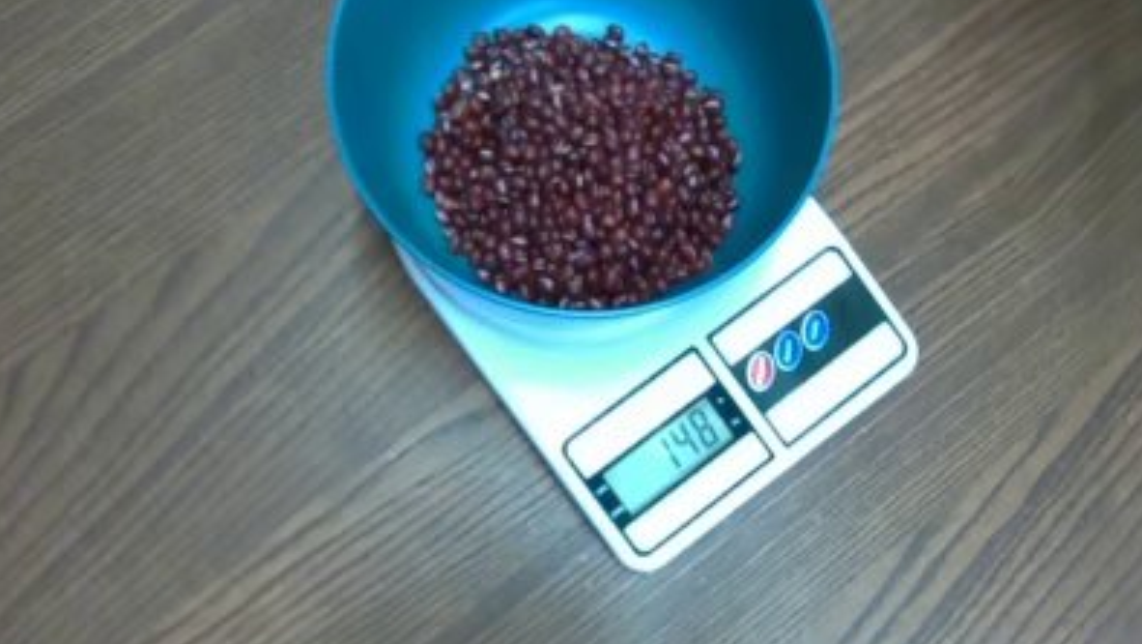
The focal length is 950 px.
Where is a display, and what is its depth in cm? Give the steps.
Location: (694, 433)
Opposite edges: (615, 495), (720, 417)
Apparent span = sqrt((720 - 615)**2 + (495 - 417)**2) = 131 px
True span ~ 5.2 cm
Depth = focal length * true span / apparent span = 950 * 5.2 / 131 = 37.7 cm
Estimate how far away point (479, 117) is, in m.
0.35
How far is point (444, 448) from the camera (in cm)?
38.5
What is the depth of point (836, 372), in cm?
38.4
